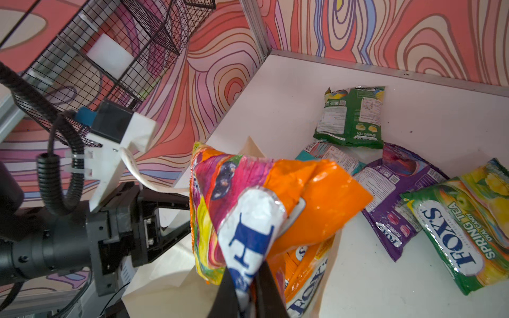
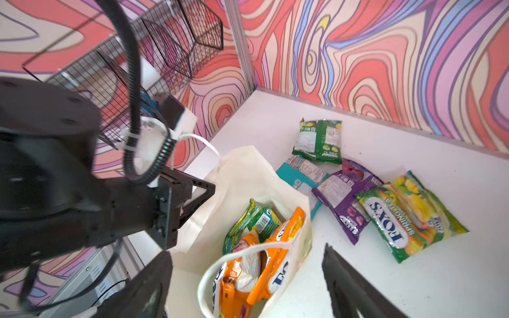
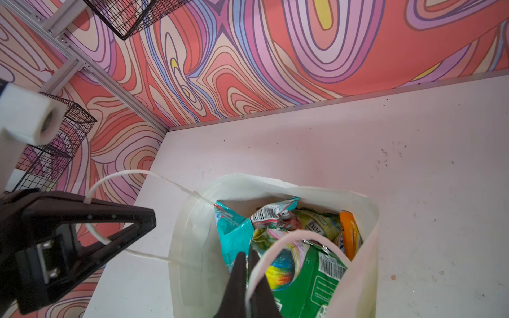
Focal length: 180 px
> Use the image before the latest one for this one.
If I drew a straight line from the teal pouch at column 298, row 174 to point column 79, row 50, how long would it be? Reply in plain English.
Somewhere around 0.569 m.
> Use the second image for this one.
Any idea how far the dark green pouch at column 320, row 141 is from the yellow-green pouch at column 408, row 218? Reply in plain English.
Roughly 0.255 m.
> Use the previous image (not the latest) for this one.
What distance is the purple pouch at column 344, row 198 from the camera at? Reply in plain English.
0.411 m from the camera.
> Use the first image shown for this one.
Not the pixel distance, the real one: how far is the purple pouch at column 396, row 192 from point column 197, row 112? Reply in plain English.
Around 0.564 m.
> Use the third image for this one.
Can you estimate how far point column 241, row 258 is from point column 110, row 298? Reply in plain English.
That's roughly 0.700 m.
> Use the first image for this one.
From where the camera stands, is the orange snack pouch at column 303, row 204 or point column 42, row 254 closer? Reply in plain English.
Should be the orange snack pouch at column 303, row 204.
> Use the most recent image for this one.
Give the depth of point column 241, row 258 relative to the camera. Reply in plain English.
I'd say 0.086 m.
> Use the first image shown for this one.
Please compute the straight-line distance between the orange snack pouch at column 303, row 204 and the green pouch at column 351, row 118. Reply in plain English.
That's roughly 0.404 m.
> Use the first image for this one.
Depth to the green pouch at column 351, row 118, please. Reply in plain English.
I'd say 0.397 m.
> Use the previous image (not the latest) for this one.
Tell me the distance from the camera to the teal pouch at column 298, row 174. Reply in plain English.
0.477 m or so.
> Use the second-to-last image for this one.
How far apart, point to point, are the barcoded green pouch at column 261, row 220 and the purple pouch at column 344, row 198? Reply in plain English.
About 0.207 m.
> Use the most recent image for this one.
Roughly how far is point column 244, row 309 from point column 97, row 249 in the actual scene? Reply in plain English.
It comes to 0.164 m.
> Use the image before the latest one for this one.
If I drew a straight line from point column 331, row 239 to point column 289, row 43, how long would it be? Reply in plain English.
Just about 0.566 m.
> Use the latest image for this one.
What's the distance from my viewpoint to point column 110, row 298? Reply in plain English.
Its depth is about 0.537 m.
